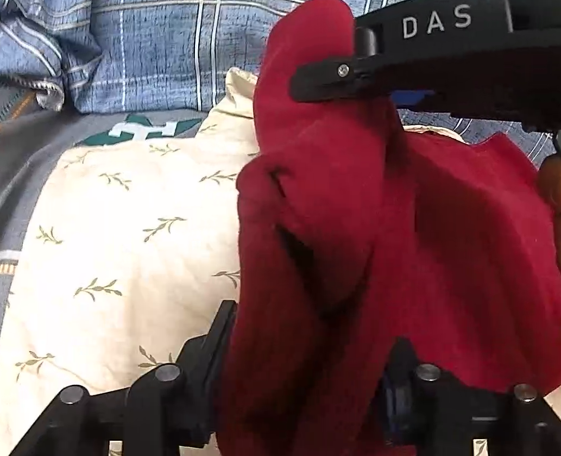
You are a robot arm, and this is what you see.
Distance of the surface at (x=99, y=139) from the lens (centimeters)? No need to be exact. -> 24 cm
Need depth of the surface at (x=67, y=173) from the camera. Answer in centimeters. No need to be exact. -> 20 cm
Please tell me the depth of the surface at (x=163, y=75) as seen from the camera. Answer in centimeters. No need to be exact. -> 28 cm
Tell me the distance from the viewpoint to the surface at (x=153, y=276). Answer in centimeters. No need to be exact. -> 16 cm
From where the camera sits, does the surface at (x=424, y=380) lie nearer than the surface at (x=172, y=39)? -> Yes
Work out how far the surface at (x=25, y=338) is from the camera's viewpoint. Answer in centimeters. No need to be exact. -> 12 cm
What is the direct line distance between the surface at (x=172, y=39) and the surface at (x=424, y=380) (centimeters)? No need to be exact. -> 30 cm
